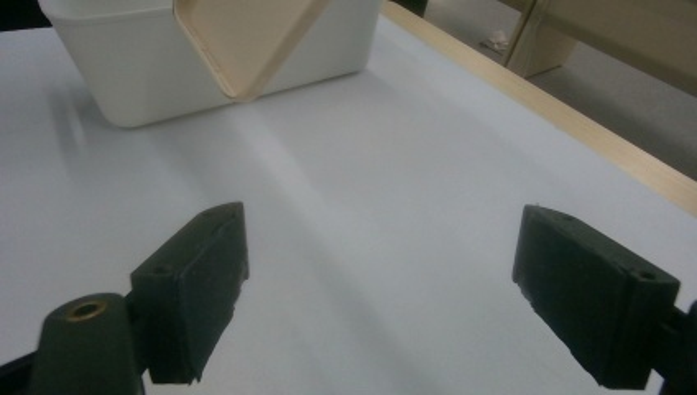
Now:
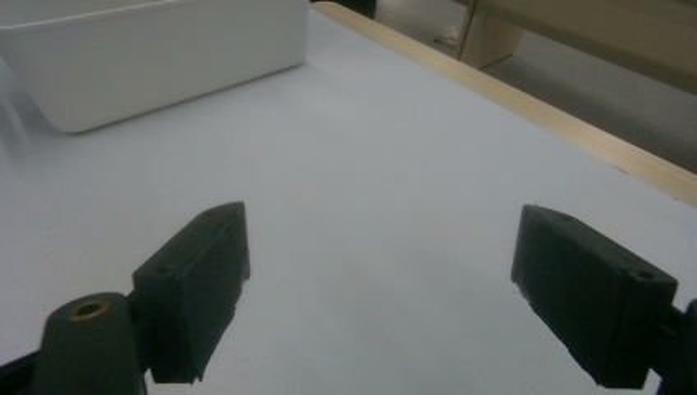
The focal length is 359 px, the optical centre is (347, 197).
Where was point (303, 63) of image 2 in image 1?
[362, 70]
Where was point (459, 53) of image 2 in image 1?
[506, 60]
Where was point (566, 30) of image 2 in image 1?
[627, 46]
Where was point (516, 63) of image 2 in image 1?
[565, 75]
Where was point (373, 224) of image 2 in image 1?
[435, 266]
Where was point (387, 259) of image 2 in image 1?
[450, 309]
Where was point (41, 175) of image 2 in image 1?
[92, 171]
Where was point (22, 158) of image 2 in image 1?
[74, 151]
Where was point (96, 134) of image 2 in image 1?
[148, 130]
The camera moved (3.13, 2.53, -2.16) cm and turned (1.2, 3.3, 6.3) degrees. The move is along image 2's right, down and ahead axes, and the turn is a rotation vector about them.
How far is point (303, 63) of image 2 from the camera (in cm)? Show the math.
In image 1: (362, 70)
Lens distortion: small
With the camera's turn undone = (362, 70) rotated by (-1.2, -3.3, -6.3) degrees = (328, 79)
Disparity in x = 328 - 303 = 25 px
Pixels from centre = 328 - 347 = -19 px
Depth = (focal length · move right - pixels from centre · move ahead) / disparity = (359 · 3.13 - (-19) · (-2.16)) / 25 = (1123.67 - 41.04) / 25 = 1082.63 / 25 = 43.3 cm
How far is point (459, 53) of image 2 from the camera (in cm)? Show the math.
In image 1: (506, 60)
Lens distortion: small
With the camera's turn undone = (506, 60) rotated by (-1.2, -3.3, -6.3) degrees = (466, 56)
Disparity in x = 466 - 459 = 7 px, too small to triangulate
Depth ≈ 186.7 cm
